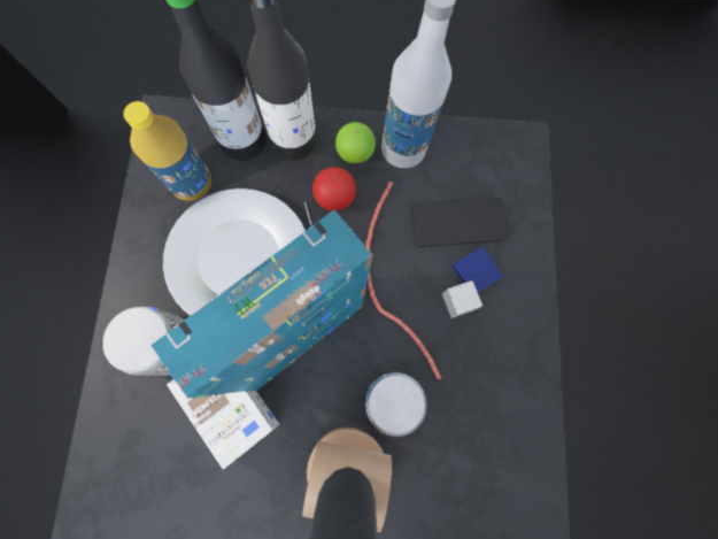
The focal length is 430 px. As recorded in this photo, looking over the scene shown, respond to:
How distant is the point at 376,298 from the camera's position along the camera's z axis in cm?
66.8

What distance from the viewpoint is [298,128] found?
64.2 cm

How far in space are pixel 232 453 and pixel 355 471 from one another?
0.175 metres

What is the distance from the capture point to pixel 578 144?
1464 millimetres

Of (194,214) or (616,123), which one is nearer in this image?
(194,214)

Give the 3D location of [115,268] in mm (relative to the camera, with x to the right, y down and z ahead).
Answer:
(-379, -2, 672)

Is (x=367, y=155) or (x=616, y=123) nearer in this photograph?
(x=367, y=155)

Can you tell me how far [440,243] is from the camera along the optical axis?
2.261ft

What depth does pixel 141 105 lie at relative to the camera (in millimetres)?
531

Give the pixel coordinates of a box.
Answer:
[228,421]

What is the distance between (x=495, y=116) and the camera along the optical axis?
148.1cm

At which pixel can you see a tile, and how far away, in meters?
[478, 269], 0.681 meters

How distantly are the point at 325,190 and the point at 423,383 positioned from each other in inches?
12.75

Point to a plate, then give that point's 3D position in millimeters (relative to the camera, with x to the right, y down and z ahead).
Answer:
(224, 243), at (-212, -42, 683)

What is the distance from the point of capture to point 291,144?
677 mm

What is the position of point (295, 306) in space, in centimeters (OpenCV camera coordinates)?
(-5.5, 3.2, 37.3)

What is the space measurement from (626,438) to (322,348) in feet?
3.512

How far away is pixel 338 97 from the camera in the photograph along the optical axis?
148.2cm

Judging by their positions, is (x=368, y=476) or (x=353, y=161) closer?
(x=368, y=476)

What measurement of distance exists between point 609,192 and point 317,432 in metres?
1.288
